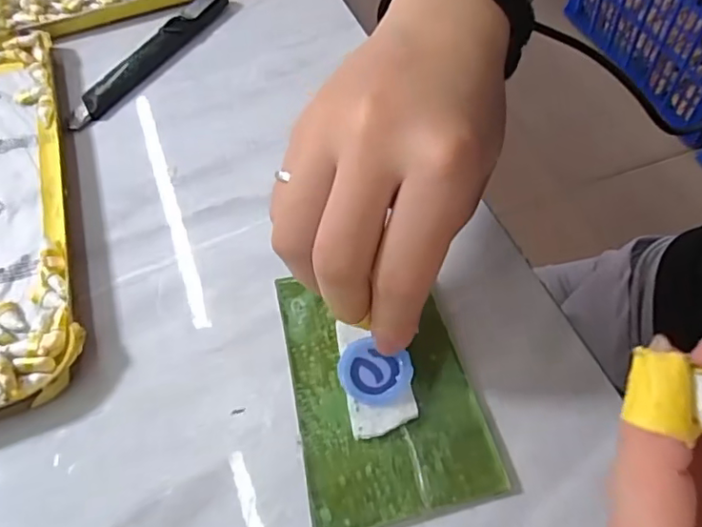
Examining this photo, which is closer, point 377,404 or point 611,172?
point 377,404

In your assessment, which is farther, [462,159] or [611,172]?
[611,172]

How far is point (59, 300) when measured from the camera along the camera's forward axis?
24.1cm

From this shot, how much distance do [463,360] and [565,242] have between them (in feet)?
3.684

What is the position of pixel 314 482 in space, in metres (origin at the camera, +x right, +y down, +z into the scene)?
(-0.013, 0.077, 0.201)

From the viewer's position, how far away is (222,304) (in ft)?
0.809

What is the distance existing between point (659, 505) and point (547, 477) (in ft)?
0.324

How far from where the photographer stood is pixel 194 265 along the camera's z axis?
0.845 feet

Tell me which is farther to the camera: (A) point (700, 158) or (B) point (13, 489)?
(A) point (700, 158)

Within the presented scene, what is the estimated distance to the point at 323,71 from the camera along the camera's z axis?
1.087 ft

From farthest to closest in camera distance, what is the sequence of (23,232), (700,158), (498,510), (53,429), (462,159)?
(700,158) → (23,232) → (53,429) → (498,510) → (462,159)

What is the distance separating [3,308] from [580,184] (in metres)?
1.189

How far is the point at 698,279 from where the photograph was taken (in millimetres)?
355

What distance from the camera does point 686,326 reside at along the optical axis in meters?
0.332

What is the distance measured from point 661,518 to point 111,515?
0.176 meters

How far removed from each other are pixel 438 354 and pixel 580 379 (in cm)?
5.8

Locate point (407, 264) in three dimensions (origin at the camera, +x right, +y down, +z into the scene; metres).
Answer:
(0.017, 0.000, 0.169)

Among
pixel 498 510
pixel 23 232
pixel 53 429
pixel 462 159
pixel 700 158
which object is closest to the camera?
pixel 462 159

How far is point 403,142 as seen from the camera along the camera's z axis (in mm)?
160

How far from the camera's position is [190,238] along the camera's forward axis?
0.266 m

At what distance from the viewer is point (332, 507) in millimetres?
196

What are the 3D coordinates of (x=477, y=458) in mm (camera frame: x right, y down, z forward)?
(45, 70, 201)

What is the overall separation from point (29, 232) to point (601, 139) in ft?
3.858
